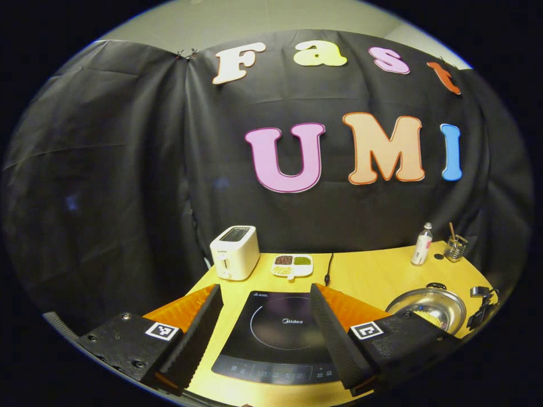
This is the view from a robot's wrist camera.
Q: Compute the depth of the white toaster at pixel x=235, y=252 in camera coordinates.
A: Close to 55.8 centimetres.
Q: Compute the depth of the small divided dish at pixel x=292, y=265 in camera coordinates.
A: Close to 63.9 centimetres.
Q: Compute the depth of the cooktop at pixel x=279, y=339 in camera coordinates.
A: Close to 28.3 centimetres.
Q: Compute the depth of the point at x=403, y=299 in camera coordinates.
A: Close to 34.4 centimetres.
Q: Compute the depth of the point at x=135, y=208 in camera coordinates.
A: Close to 49.7 centimetres.
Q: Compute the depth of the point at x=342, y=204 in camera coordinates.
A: Close to 68.2 centimetres.
